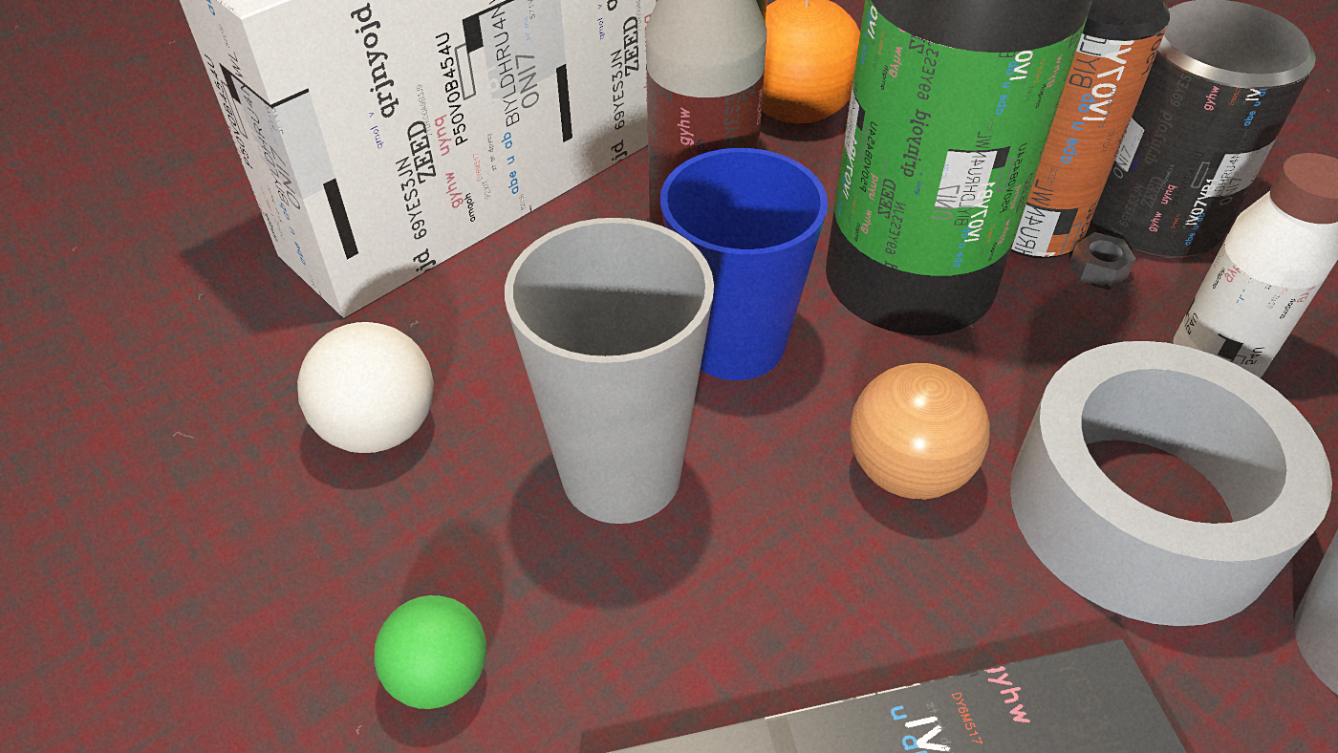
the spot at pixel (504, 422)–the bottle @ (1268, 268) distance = 0.337 metres.
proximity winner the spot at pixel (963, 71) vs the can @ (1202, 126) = The spot at pixel (963, 71).
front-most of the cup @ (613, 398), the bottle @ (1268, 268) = The cup.
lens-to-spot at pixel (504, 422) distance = 0.470 metres.
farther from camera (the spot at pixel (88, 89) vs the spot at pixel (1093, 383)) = The spot at pixel (88, 89).
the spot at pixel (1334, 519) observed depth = 0.434 metres.
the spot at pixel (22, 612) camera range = 0.407 metres.
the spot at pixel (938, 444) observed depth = 0.402 metres.
